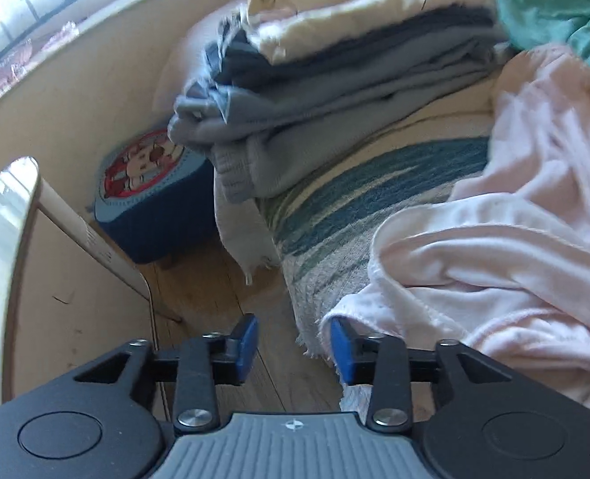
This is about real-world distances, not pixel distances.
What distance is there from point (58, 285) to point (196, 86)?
231mm

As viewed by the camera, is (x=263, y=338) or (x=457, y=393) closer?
(x=457, y=393)

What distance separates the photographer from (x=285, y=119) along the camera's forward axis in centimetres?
24.4

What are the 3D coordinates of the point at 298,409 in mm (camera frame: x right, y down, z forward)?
(6, 285, 503)

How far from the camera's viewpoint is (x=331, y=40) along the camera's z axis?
213mm

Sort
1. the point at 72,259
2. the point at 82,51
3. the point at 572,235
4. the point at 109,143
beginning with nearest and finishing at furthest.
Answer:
the point at 572,235, the point at 72,259, the point at 82,51, the point at 109,143

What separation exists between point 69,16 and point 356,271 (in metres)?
1.19

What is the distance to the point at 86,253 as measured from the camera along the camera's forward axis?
334 millimetres

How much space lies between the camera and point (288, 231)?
26.1 cm

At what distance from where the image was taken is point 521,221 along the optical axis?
0.15 meters

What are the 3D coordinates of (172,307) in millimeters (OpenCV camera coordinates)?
(-265, 147, 674)

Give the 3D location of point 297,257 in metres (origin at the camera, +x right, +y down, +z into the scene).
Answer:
(0.002, 0.014, 0.255)

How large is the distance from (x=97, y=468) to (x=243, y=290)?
24.65 inches

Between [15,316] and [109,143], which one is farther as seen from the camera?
[109,143]

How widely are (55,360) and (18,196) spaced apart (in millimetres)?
179

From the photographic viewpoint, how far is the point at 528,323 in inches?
5.33

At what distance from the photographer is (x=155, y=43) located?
55.4cm

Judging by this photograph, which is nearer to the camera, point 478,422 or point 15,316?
point 478,422

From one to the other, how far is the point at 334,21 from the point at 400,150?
10.9 centimetres

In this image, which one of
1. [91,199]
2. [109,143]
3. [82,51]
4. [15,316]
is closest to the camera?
[15,316]

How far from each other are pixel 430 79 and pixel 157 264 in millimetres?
699

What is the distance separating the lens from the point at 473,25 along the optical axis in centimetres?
22.9

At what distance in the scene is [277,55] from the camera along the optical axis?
0.21 metres
